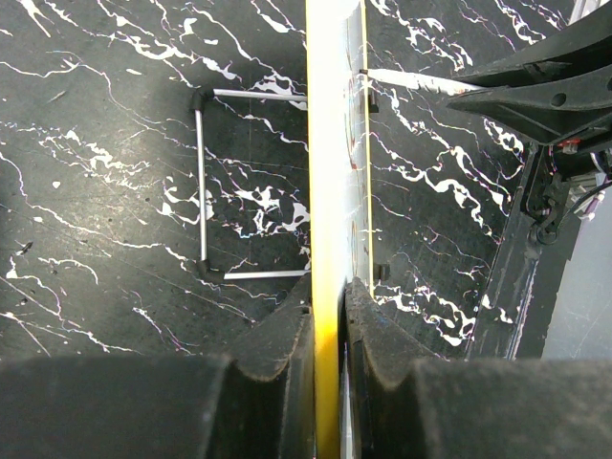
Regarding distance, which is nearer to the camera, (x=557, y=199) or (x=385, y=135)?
(x=385, y=135)

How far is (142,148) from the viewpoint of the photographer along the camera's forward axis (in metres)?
0.325

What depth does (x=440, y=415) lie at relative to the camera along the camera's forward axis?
0.032m

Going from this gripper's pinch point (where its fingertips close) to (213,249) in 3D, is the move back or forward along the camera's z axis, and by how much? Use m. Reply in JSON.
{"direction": "forward", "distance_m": 0.191}

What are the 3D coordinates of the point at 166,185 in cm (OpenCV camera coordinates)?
(-10.7, -3.5, 33.0)

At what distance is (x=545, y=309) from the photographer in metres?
0.499

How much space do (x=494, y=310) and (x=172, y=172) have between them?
1.231 ft

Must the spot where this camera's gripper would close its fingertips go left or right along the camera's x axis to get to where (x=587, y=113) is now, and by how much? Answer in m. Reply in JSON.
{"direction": "right", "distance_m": 0.154}

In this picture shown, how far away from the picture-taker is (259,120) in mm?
364

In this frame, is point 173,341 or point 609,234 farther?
point 609,234

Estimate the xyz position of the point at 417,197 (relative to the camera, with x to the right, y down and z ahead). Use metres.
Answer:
(0.118, -0.034, 0.429)

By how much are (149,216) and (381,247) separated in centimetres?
21.2

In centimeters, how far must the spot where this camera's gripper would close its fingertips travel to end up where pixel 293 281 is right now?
21.9

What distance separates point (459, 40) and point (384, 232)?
0.832ft

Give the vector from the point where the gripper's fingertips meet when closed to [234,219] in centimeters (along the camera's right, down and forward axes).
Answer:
(-6.8, -2.7, 20.1)

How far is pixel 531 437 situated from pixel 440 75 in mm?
486

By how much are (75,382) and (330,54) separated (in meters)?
0.095

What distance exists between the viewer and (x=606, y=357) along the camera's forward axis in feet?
1.807

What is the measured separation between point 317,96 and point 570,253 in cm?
55.7

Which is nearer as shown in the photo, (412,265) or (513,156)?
(412,265)

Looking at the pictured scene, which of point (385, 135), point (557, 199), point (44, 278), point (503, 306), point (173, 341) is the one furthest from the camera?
point (557, 199)

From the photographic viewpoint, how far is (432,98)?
17.58 inches

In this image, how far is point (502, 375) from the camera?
3.1 centimetres

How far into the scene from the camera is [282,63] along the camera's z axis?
0.377 meters

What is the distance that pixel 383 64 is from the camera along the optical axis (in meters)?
0.424

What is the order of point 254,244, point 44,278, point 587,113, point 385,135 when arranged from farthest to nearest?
point 385,135 → point 254,244 → point 44,278 → point 587,113

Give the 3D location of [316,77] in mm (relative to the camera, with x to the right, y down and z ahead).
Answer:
(3, -38, 105)
